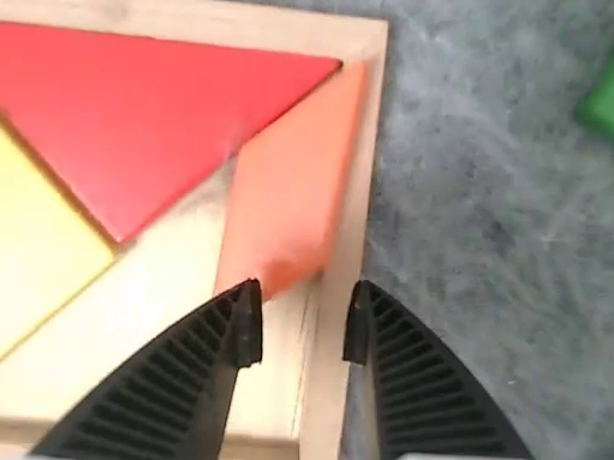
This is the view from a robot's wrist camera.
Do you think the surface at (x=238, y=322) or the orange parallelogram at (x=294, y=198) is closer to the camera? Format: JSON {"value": "surface at (x=238, y=322)"}
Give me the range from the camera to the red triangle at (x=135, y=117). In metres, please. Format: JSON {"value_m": 0.13}
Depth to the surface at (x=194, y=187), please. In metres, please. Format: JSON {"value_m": 0.14}
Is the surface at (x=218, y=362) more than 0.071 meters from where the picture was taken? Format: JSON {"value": true}
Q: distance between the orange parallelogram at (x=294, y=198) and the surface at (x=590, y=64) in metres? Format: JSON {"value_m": 0.08}
